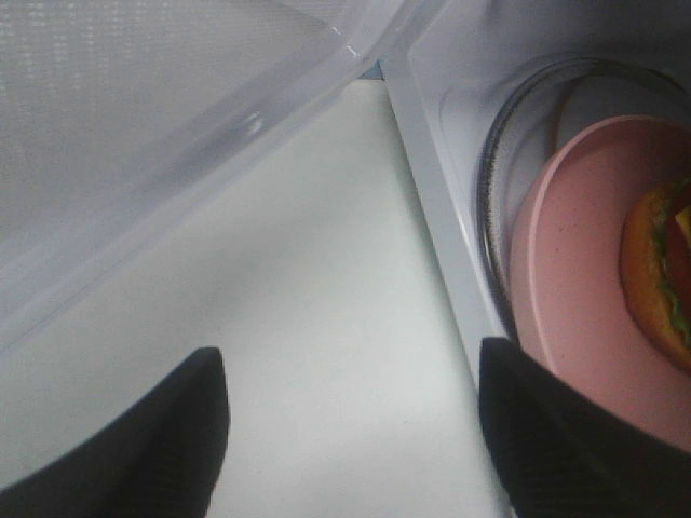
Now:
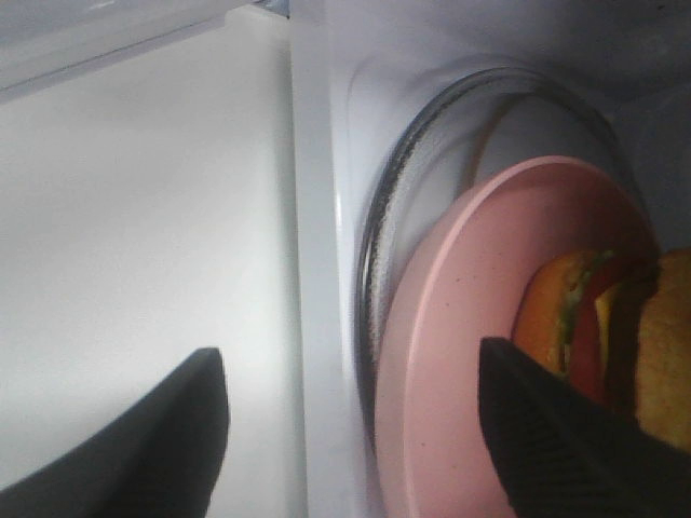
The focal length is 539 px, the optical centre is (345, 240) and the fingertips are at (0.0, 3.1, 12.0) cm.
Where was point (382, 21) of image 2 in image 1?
[452, 60]
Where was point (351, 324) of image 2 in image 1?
[483, 276]
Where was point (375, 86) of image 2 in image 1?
[459, 107]
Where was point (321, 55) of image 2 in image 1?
[414, 97]
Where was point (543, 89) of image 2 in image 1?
[597, 68]
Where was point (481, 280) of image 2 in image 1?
[581, 225]
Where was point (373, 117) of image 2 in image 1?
[462, 128]
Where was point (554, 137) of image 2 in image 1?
[615, 102]
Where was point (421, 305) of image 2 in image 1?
[530, 256]
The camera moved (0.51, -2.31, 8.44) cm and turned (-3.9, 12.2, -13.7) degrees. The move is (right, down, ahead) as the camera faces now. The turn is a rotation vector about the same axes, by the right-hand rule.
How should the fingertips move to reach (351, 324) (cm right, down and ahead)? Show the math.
Same point in image 1: (483, 276)
Lens distortion: small
Corrected for the turn = (483, 276) rotated by (3.9, -12.2, 13.7) degrees = (358, 256)
Shift in y = 256 - 324 = -68 px
Pixels from centre = 256 - 240 = 16 px
Depth = (focal length × move down - pixels from centre × move ahead) / shift = (539 × (-2.31) - 16 × 8.44) / (-68) = (-1245.09 - 135.04) / (-68) = -1380.13 / (-68) = 20.3 cm
Right of the camera = (x - centre x) × depth / focal length = (351 - 345) × 20.3 / 539 = 0.2 cm
Down from the camera = (y - centre y) × depth / focal length = (324 - 240) × 20.3 / 539 = 3.2 cm
Offset = (right, down, depth) - fingertips = (0.2, 3.2, 20.3) - (0.0, 3.1, 12.0) = (0.2, 0.1, 8.3) cm
Is that point where the fingertips would close? no
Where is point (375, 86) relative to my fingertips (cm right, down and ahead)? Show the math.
Same point in image 1: (459, 107)
Lens distortion: small
Corrected for the turn = (459, 107) rotated by (3.9, -12.2, 13.7) degrees = (377, 89)
Shift in y = 89 - 86 = 3 px, too small to triangulate
Estimated depth ≈ 22.8 cm
Right of the camera = (x - centre x) × depth / focal length = (375 - 345) × 22.8 / 539 = 1.3 cm
Down from the camera = (y - centre y) × depth / focal length = (86 - 240) × 22.8 / 539 = -6.5 cm
Offset = (right, down, depth) - fingertips = (1.3, -6.5, 22.8) - (0.0, 3.1, 12.0) = (1.3, -9.6, 10.8) cm
Is that point where the fingertips would close? no
